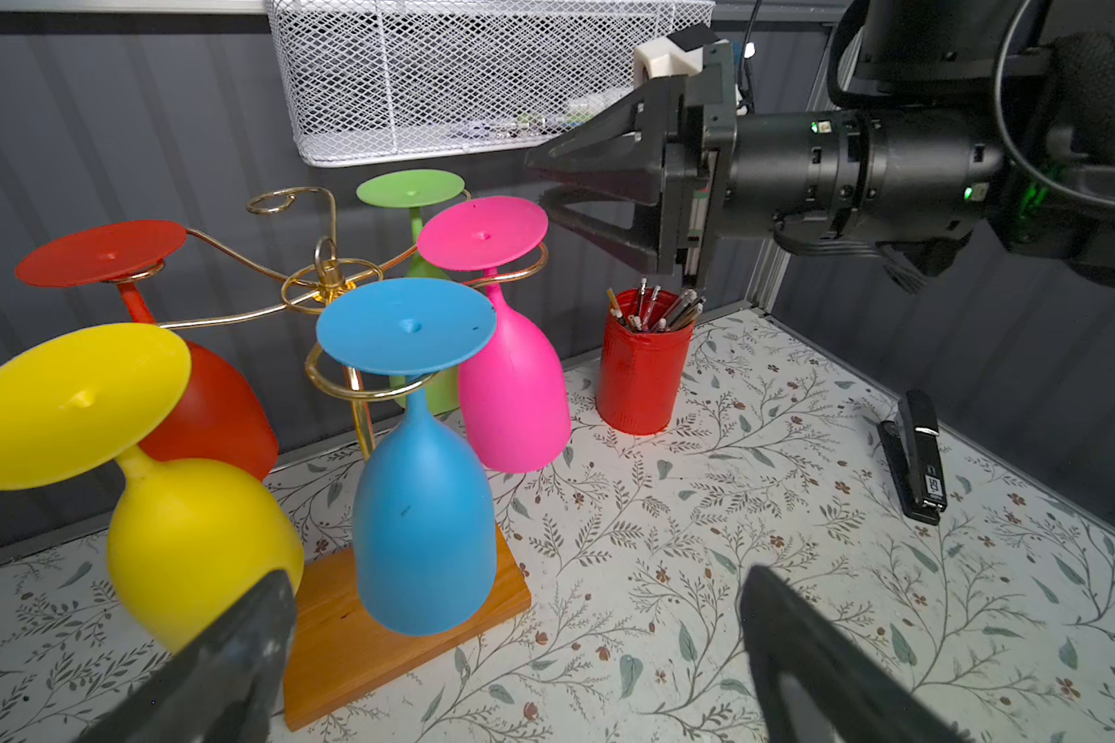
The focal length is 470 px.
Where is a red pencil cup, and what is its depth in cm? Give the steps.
Location: (642, 358)
Endpoints: (600, 369), (681, 381)
Size in pixels = √((681 − 600)² + (381 − 369)²) = 82 px
Actual size ≈ 10.0 cm
Distance = focal length × actual size ÷ size in pixels = 470 × 10.0 ÷ 82 = 57.3 cm
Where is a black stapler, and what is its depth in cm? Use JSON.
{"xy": [909, 436], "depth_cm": 56.1}
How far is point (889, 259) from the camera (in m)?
0.24
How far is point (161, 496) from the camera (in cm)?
21.5
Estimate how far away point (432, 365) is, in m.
0.18
